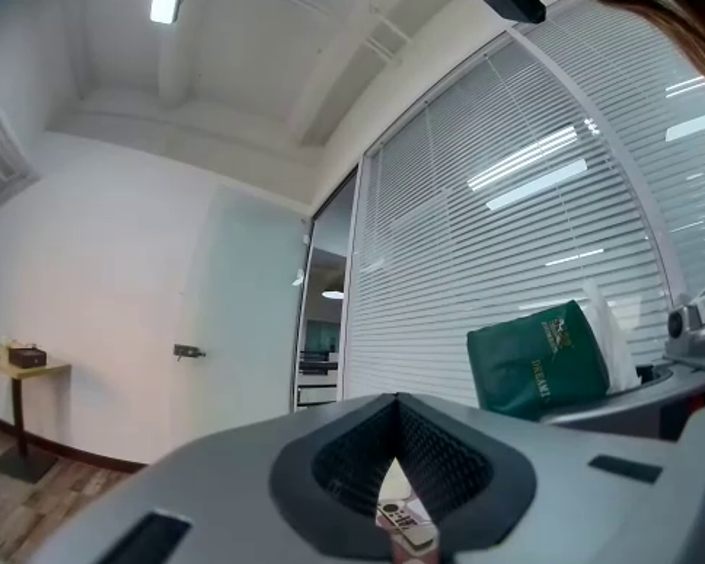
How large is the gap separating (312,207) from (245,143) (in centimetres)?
107.0

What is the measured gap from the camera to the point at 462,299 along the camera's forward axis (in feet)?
1.76

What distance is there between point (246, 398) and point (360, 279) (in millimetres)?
1321

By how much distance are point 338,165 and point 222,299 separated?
140.9cm

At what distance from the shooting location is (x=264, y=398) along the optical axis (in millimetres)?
1559

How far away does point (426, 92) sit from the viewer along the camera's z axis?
2.905 feet

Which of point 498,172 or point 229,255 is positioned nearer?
point 498,172

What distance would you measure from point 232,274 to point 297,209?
84.1 cm

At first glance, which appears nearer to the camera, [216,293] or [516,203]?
[516,203]

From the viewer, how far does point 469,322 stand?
49.9 centimetres

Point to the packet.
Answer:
(538,360)

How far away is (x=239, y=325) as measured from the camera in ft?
5.32

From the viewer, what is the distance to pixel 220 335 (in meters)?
1.54

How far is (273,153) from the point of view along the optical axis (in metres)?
2.22

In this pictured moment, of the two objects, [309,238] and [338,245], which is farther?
[338,245]

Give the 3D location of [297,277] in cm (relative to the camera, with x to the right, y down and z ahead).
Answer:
(-47.1, -3.9, 190.8)

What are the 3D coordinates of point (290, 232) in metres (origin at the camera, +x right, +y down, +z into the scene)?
(-0.560, -0.443, 1.972)

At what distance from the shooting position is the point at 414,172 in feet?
2.84
